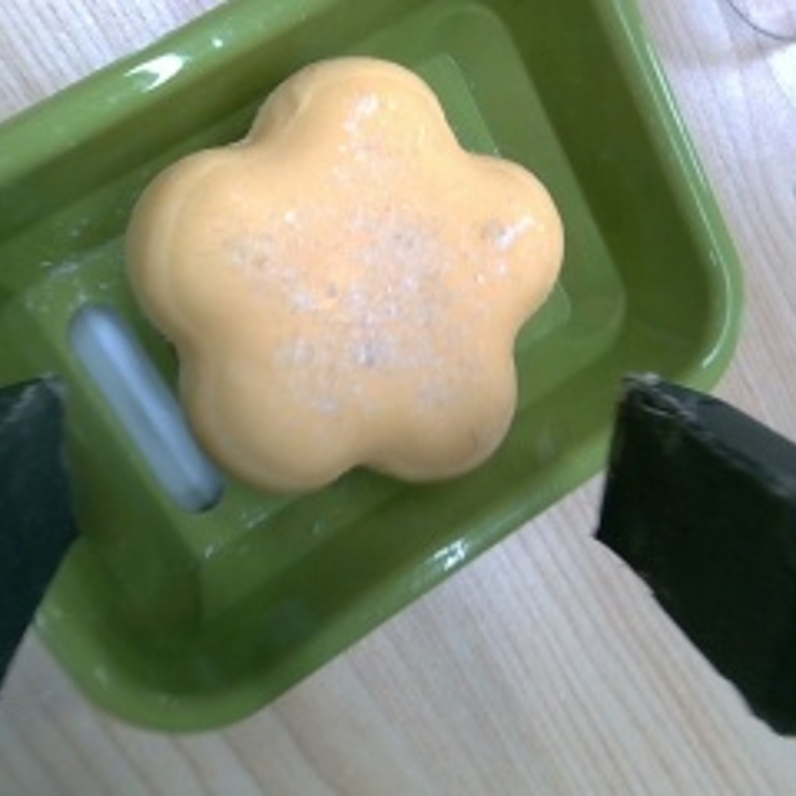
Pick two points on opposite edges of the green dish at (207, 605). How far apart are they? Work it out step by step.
Actual span: about 8.4 cm
Edge pixels: (144, 53), (487, 546)
Span in the image = sqrt((487 - 144)^2 + (546 - 53)^2) = 601 px
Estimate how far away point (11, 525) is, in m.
0.072
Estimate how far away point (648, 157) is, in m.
0.109
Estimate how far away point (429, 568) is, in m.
0.105
